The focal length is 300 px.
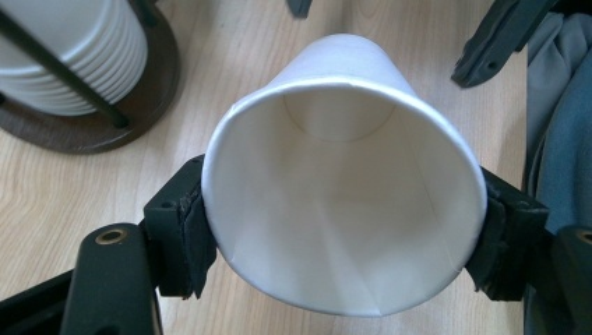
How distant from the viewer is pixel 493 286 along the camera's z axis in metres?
0.065

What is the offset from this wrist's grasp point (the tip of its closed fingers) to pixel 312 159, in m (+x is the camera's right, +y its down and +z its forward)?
(-0.004, -0.010, -0.001)

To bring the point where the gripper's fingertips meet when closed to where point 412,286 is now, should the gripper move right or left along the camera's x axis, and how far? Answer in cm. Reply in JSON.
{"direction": "right", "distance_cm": 2.1}

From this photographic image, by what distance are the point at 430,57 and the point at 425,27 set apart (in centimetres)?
2.5

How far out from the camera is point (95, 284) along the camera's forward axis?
49mm

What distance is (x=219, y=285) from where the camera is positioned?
6.56 inches

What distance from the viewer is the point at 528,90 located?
0.222 metres

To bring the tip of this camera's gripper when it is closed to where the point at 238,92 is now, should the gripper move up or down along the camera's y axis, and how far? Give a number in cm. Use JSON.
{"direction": "up", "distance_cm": 5.5}

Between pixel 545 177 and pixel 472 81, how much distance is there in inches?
4.48

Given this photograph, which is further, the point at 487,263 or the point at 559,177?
the point at 559,177

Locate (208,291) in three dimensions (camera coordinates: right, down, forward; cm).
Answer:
(-4.8, 6.8, 16.5)

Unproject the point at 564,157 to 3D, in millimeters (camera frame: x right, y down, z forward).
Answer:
(162, -6, 181)

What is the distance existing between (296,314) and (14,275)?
14.8 centimetres

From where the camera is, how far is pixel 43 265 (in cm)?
15.8

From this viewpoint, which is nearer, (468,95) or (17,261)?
(17,261)

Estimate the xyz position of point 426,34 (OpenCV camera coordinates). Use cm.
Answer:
(9.4, -9.7, 21.8)

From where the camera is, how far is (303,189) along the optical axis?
10.4 centimetres

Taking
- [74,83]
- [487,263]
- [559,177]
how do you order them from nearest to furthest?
[487,263] → [74,83] → [559,177]

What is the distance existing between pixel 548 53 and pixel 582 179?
0.127 meters

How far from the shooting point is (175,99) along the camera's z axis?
18.5 cm

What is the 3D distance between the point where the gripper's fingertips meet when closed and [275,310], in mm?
92

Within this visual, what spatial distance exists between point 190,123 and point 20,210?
100 mm

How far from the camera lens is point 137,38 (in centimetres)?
16.0

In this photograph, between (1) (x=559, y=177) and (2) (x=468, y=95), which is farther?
(2) (x=468, y=95)

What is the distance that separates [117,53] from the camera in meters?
0.146

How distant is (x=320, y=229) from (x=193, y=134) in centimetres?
11.7

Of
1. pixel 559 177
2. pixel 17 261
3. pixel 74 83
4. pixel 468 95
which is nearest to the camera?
pixel 74 83
